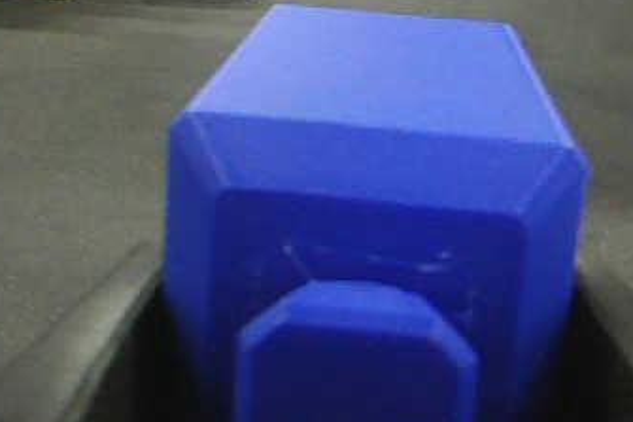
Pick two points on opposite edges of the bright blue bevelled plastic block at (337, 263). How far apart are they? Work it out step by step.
Actual size ≈ 4.5 cm
Edges: (167, 249), (576, 283)
Size in the image = √((576 − 167)² + (283 − 249)²) = 410 px
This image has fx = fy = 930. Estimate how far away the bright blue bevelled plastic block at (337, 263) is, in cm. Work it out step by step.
Depth = focal length × actual size / size in the image = 930 × 4.5 / 410 = 10.2 cm
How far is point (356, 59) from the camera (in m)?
0.128
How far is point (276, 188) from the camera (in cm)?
9.3
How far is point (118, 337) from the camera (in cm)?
9.5
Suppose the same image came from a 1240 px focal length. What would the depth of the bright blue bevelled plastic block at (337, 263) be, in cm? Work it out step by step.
Depth = focal length × actual size / size in the image = 1240 × 4.5 / 410 = 13.6 cm
